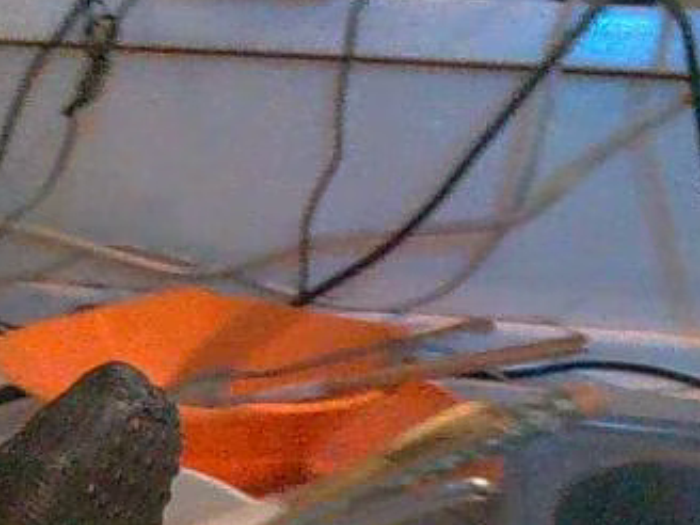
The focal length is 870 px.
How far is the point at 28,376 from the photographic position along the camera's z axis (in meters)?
0.370

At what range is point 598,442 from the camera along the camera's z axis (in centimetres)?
47.2

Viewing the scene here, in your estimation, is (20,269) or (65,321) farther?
(20,269)

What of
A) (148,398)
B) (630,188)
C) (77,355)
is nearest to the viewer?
(148,398)

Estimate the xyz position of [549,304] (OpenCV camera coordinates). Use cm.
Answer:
(12.8, 2.7, 55.3)

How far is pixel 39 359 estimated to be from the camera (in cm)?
39.8

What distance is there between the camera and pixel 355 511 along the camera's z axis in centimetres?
20.3

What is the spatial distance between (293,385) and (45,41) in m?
0.306

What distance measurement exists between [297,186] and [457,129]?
10.6 centimetres

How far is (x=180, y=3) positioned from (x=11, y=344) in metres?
0.248

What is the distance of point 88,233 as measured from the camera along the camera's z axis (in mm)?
592

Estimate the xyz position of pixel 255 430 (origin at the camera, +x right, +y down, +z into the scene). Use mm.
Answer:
(-38, 68, 344)

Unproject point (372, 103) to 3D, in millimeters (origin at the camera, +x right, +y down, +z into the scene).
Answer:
(14, -95, 536)

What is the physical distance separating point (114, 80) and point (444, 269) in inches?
9.55

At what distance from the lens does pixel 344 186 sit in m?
0.548

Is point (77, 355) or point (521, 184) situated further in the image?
point (521, 184)

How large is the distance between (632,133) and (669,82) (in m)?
0.034

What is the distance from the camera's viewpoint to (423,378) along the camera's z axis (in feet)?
1.289

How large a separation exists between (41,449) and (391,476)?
0.141 metres

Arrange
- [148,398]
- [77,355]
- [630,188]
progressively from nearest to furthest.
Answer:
[148,398]
[77,355]
[630,188]

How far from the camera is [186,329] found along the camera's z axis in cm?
47.4

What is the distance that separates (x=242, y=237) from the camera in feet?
1.865
